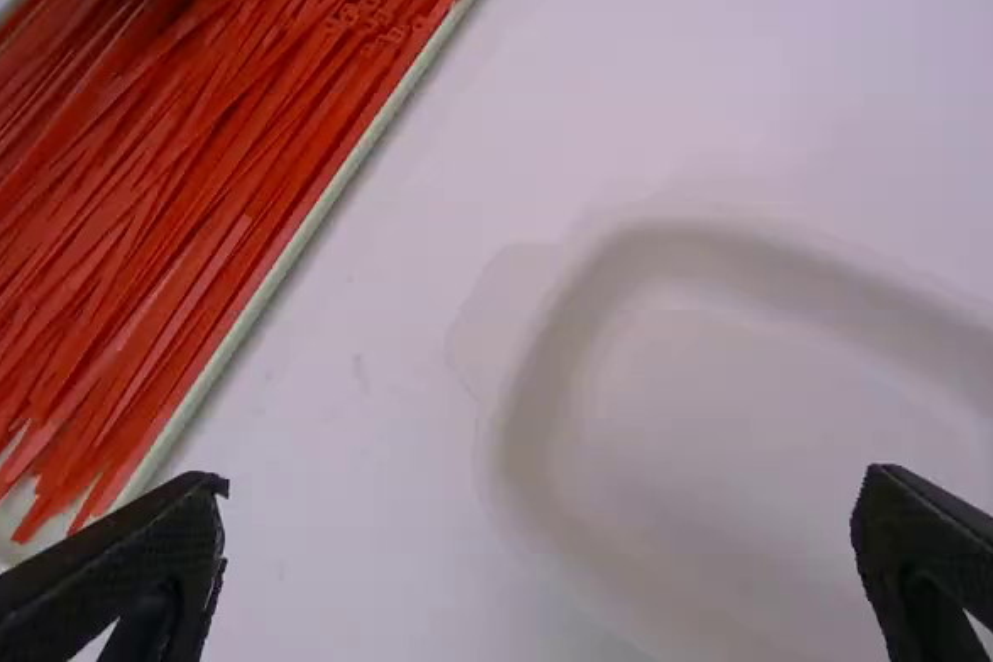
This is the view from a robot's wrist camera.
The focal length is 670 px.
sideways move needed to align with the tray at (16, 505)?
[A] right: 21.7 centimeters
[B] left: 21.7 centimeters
[B] left: 21.7 centimeters
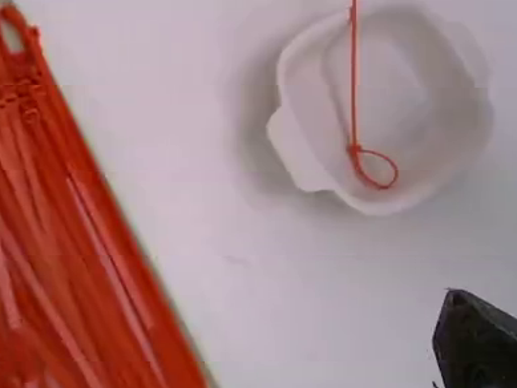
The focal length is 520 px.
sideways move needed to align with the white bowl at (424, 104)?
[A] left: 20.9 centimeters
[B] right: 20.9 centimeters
[B] right: 20.9 centimeters
